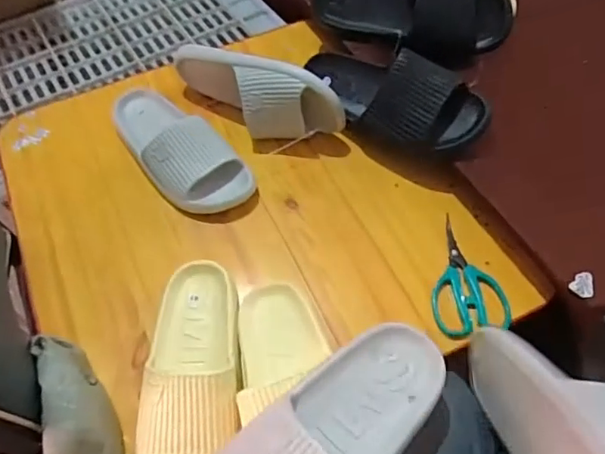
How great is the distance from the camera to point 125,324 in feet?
2.098

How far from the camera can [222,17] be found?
3.366 ft

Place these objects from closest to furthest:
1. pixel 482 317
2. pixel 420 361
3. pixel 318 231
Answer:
pixel 420 361, pixel 482 317, pixel 318 231

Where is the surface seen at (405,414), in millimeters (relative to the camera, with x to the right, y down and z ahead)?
(88, 159, 463)

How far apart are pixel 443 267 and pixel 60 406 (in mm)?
443

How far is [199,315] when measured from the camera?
2.014 ft

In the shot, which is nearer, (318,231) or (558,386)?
(558,386)

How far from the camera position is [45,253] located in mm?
693

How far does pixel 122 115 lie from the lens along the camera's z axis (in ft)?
2.598

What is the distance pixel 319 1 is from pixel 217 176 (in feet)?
1.058

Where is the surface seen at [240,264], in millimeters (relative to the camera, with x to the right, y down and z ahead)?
(-78, 47, 685)

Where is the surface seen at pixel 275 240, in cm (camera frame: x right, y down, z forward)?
(-3.4, 1.7, 69.3)

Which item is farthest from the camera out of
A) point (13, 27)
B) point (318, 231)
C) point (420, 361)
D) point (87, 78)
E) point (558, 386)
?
point (13, 27)

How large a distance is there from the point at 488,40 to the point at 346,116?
0.234m

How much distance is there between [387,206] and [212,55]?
319 millimetres

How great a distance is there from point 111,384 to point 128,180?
0.293 m

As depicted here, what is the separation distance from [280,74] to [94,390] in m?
0.438

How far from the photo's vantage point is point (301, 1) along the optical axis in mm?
949

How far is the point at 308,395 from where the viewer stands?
1.543 feet

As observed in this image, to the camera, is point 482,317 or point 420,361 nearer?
point 420,361

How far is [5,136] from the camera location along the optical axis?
2.708ft

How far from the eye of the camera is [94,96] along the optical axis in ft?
2.875

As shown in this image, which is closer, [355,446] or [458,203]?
[355,446]
